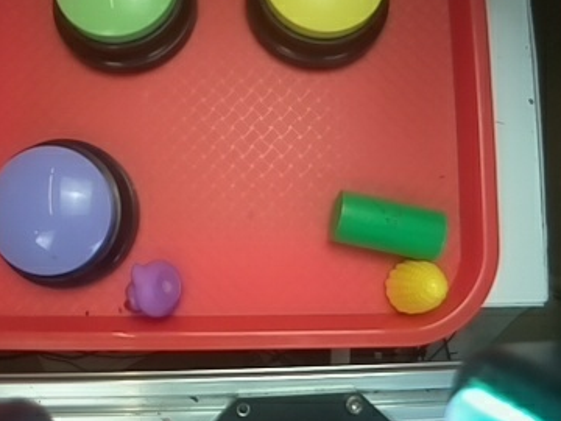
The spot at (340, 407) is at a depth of 10.6 inches.
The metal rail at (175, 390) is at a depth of 11.4 inches.
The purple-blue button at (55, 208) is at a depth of 11.1 inches.
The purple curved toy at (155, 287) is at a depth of 11.3 inches.
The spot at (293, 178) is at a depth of 12.6 inches.
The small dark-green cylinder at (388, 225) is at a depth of 11.6 inches.
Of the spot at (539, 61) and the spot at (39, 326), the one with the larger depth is the spot at (539, 61).
